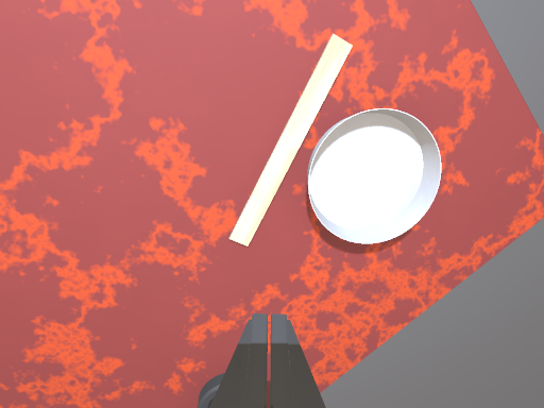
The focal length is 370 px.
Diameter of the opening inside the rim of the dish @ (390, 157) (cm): 15
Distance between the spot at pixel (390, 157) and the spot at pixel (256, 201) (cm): 16
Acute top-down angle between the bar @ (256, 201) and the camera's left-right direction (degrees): 63
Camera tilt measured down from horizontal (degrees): 70
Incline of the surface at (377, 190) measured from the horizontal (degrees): 0
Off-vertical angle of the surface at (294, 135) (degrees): 90
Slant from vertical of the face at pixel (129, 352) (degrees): 90
